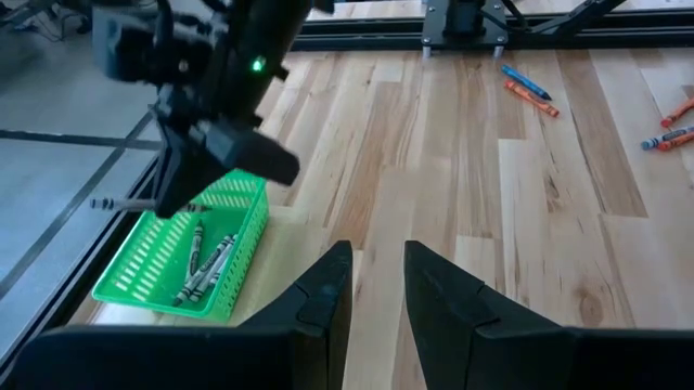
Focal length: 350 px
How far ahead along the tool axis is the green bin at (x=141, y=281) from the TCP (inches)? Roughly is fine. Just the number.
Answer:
7
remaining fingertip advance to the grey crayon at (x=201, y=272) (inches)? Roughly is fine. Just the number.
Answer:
8
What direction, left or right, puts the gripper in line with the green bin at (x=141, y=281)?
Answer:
left
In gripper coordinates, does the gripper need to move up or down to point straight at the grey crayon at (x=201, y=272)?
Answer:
down
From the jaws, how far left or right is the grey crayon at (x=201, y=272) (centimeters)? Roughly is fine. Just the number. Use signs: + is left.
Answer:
+16
